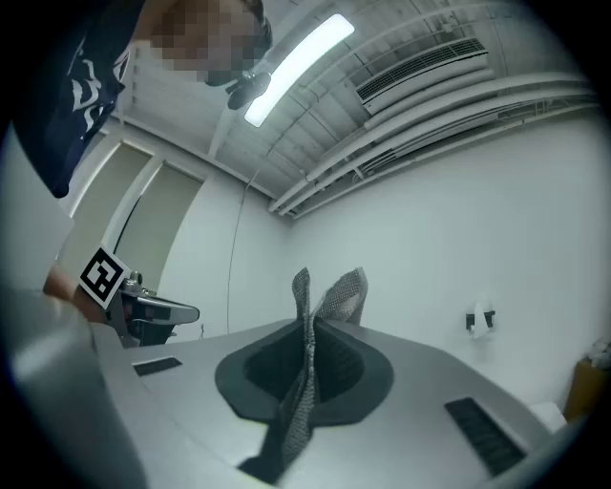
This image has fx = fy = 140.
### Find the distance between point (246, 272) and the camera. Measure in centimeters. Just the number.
203.2

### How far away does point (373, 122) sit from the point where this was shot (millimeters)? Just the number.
1069

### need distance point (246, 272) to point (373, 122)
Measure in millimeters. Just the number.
2405

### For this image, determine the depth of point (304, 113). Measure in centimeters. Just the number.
130.6

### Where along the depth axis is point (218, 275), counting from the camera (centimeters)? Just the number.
175.2

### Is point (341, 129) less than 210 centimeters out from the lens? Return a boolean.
True

